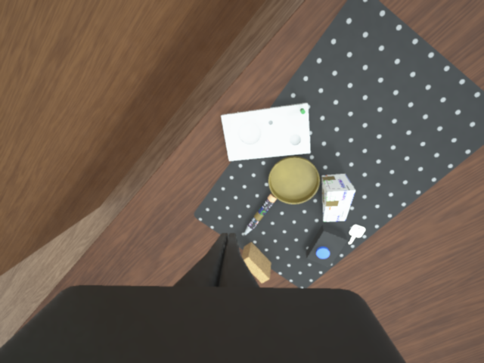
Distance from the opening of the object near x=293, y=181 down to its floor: 1.4 centimetres
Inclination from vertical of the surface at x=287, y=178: 90 deg
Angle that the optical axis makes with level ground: 65 deg
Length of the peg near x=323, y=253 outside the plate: 0.6 centimetres
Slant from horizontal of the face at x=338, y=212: 36 deg
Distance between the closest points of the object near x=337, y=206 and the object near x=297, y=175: 0.6 centimetres
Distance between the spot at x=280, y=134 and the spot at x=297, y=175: 9.2 centimetres
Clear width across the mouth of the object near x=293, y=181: 9.4 centimetres
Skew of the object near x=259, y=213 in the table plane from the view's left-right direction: 59 deg
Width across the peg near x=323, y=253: 2.7 centimetres
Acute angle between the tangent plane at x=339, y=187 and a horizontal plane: 88 deg
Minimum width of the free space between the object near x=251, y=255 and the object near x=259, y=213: 2.5 centimetres
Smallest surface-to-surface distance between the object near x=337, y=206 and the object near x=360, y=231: 2.0 centimetres
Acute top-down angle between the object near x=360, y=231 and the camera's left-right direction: 73 deg
